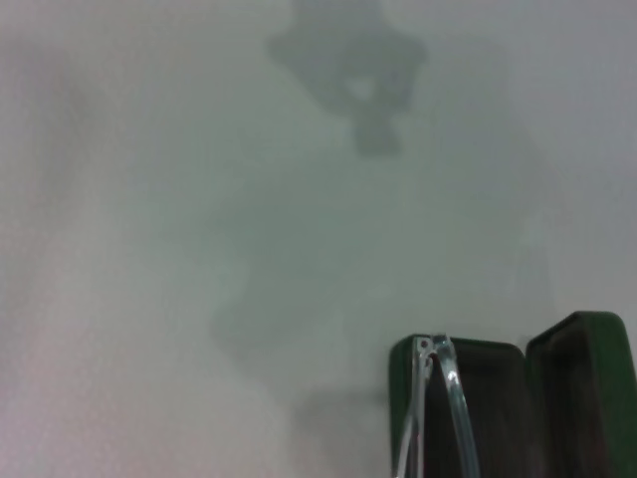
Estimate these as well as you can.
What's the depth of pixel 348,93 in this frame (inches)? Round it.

14 in

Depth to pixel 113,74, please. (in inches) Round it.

12 in

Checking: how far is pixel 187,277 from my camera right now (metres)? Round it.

0.27 m

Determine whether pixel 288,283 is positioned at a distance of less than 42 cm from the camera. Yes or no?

yes

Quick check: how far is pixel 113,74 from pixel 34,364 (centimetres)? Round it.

15 cm

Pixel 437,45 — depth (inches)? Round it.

16 in

